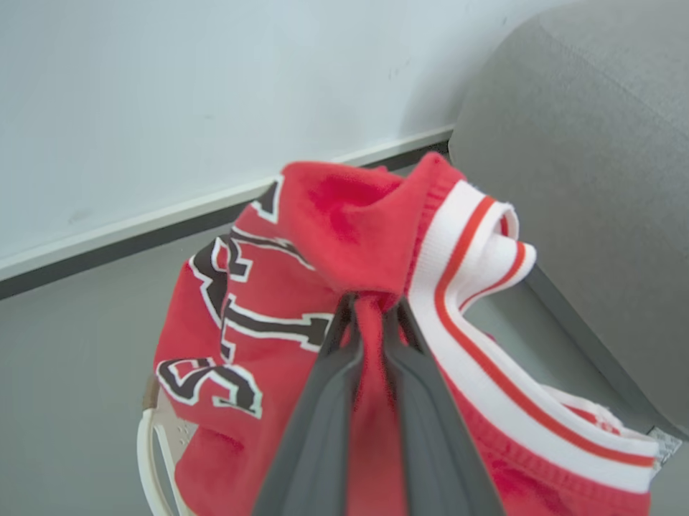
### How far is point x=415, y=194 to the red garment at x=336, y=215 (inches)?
0.9 inches

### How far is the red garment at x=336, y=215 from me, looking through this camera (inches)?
4.0 inches

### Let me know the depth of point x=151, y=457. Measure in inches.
11.2 inches

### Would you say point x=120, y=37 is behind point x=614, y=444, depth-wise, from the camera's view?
yes

